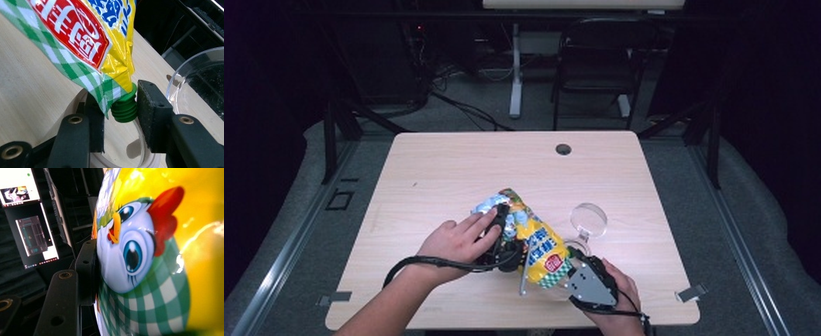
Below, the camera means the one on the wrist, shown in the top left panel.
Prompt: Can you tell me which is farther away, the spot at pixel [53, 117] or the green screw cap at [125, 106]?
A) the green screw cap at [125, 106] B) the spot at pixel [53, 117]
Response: B)

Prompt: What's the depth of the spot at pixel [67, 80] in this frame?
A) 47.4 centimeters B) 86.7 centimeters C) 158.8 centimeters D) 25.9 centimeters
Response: D)

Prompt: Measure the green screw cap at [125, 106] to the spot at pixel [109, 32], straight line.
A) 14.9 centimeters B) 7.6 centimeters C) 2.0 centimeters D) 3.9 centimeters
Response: D)

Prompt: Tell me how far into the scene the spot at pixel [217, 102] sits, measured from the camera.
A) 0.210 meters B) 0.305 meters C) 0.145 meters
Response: C)

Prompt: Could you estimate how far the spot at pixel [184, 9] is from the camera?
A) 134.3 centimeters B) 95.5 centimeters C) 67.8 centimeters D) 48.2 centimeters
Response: A)

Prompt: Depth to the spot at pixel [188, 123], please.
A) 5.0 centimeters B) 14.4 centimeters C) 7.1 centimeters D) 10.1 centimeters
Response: C)

